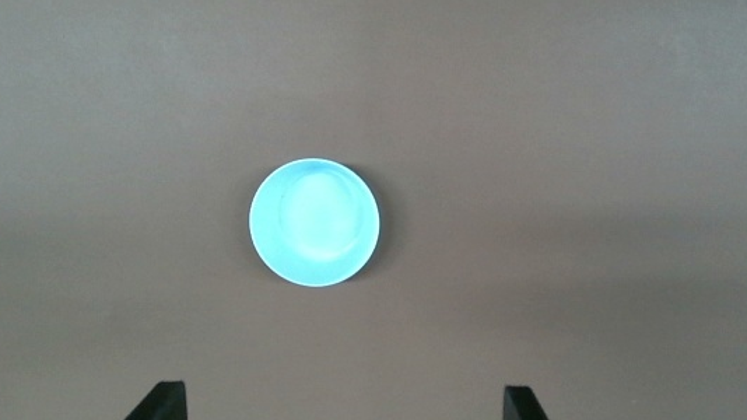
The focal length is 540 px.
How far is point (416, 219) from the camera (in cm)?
53.6
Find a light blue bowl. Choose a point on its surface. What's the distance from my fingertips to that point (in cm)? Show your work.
Where the fingertips would meet: at (349, 398), depth ≈ 16.4 cm
Light blue bowl: at (315, 212), depth ≈ 53.5 cm
Ahead = object depth − fingertip depth = 53.5 − 16.4 = 37.1 cm
Right of the fingertips ≈ -5.8 cm
Down from the fingertips ≈ -4.9 cm
Straight-line distance = √(ahead² + right² + down²) = √(37.1² + (-5.8)² + (-4.9)²) = 37.9 cm
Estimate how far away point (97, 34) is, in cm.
51.8
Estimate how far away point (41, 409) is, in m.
0.577
